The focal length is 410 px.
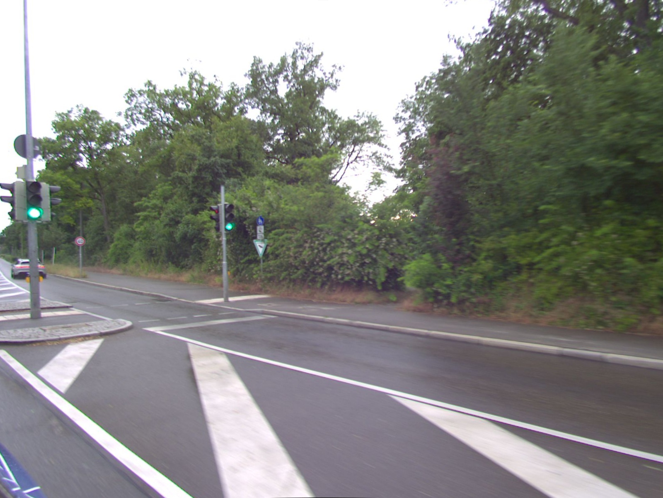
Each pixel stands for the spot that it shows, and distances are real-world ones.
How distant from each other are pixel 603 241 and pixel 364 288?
6.99 metres

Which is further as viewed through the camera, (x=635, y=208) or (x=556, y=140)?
(x=556, y=140)

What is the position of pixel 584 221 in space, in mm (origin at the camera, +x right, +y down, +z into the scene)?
(5489, -574, 9056)

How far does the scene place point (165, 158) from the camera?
4234 centimetres

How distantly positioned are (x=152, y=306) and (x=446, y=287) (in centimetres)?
917

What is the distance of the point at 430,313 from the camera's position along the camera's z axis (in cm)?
1060

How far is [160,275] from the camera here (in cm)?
2604

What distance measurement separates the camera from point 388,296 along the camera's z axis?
13.3 meters

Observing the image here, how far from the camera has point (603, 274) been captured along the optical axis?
335 inches

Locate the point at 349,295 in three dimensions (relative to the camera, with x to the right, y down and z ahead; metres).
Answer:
(0.57, 1.49, 13.66)

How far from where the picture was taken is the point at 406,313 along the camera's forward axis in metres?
10.8

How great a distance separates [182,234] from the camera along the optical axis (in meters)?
26.1

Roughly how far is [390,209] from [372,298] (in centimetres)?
382

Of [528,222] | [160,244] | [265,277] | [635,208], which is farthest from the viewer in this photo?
[160,244]

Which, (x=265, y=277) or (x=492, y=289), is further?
(x=265, y=277)

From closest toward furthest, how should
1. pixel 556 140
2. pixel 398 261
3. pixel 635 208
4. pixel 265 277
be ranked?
pixel 635 208 < pixel 556 140 < pixel 398 261 < pixel 265 277

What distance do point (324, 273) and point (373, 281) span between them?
1877mm

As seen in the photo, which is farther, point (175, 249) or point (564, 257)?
point (175, 249)

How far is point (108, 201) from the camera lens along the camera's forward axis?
187ft

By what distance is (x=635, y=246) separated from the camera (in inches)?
327

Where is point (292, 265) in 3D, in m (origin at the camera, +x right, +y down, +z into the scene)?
(-1.50, 0.62, 15.94)

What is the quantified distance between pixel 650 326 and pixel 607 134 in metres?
3.65

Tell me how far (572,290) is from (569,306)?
38 centimetres
